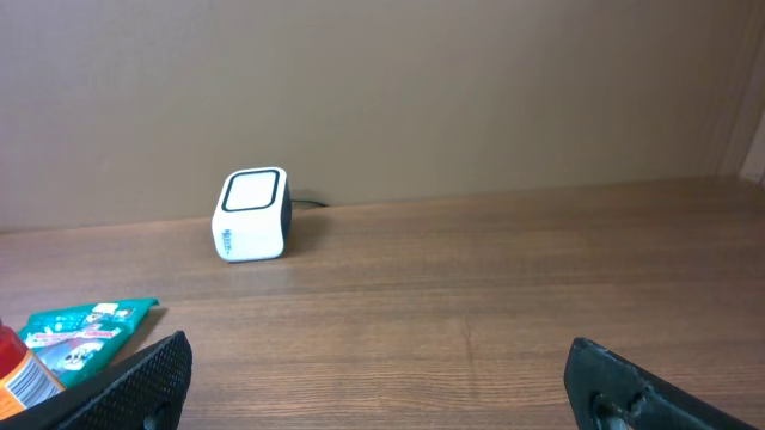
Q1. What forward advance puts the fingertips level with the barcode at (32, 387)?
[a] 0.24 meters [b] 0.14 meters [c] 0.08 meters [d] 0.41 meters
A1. c

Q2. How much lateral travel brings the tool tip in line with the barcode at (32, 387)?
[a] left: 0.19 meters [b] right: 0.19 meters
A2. a

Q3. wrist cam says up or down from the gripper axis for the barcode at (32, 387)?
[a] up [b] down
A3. b

